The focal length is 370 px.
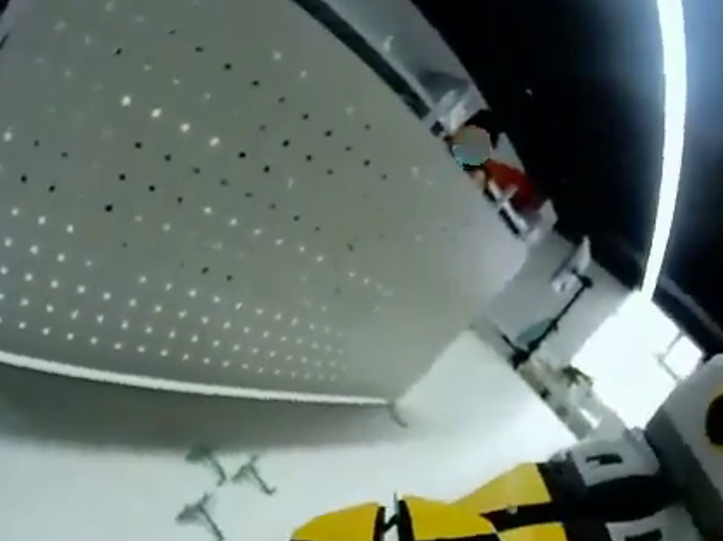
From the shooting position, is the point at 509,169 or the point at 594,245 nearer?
the point at 509,169

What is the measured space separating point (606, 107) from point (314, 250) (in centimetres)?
334.6

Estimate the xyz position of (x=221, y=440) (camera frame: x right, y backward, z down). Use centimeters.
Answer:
(-15.3, -34.2, 17.5)

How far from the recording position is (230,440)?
1.148ft

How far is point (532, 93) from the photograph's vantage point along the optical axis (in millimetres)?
3023

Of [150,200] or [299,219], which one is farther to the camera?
[299,219]

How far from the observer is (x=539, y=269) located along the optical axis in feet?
16.64

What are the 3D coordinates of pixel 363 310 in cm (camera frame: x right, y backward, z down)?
(0.2, -45.3, 5.0)

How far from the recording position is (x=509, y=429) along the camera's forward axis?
38.73 inches

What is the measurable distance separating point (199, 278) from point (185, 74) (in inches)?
6.92

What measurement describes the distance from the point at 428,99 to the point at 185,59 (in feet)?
9.15

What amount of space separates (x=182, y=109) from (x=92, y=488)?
11.62 inches

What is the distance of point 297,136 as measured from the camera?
28.0 cm

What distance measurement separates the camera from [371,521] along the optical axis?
0.272 feet

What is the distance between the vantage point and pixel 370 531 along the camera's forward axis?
0.254 feet

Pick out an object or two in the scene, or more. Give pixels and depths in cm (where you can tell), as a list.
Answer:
- white pegboard plate (199, 167): 25.2 cm
- hook (394, 522)
- white table (19, 495)

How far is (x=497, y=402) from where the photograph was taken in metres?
1.15

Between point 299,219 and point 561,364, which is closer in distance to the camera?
point 299,219
